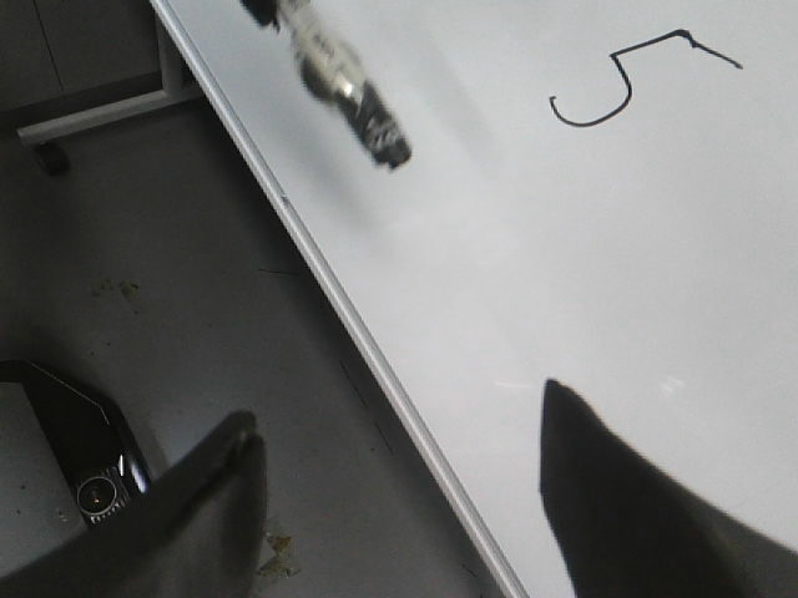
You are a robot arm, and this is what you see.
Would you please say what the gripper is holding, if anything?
Nothing

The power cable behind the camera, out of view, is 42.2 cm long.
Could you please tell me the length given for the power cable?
42.2 cm

Measure how far the spot at (x=343, y=86) sits above or below the gripper's centerline in the wrist view. Use cm. A rough figure will do.
up 6 cm

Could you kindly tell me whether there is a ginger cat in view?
No, there is no ginger cat in view.

how far left or right do the fingers have to go to be in line with the spot at (x=343, y=86)
Use cm. A rough figure will do.
left 3 cm

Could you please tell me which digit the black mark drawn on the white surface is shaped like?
The digit 5

